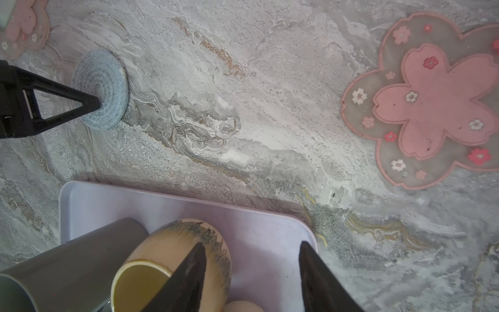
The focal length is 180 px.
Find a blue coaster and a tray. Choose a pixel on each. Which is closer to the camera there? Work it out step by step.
Blue coaster: at (99, 75), depth ≈ 25.9 cm
Tray: at (264, 236), depth ≈ 20.9 cm
Comparison: 20.9 < 25.9
Closer to the camera: tray
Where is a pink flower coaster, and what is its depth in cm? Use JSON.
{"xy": [421, 105], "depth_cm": 16.9}
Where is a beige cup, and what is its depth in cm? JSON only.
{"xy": [158, 256], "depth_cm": 14.5}
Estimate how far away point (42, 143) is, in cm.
29.7
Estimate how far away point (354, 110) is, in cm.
18.3
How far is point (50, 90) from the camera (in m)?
0.21
